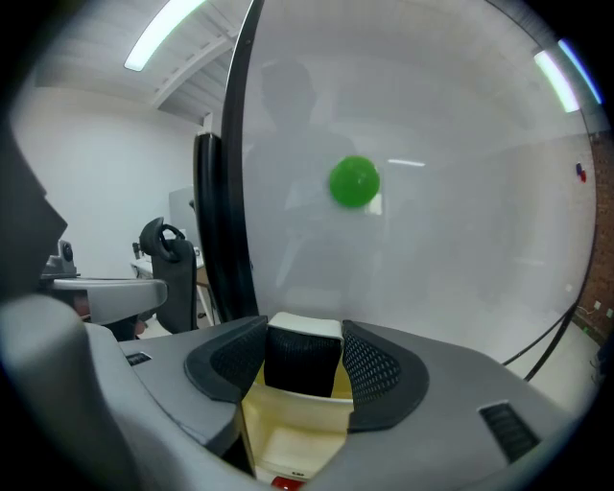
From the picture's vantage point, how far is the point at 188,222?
1.583 m

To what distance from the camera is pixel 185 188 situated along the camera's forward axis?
146.2 cm

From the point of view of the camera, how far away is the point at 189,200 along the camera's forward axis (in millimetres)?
1496

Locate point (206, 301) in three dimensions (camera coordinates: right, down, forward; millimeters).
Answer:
(-882, 509, 1074)

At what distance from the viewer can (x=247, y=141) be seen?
0.250 ft

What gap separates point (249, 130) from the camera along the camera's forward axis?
0.074 metres

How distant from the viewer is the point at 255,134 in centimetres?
7.5

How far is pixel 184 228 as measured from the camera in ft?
5.318

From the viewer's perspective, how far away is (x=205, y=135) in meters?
0.076

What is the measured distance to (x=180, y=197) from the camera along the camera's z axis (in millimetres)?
1504

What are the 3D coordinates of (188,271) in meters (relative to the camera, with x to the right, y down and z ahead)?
(-0.439, 0.104, 0.444)
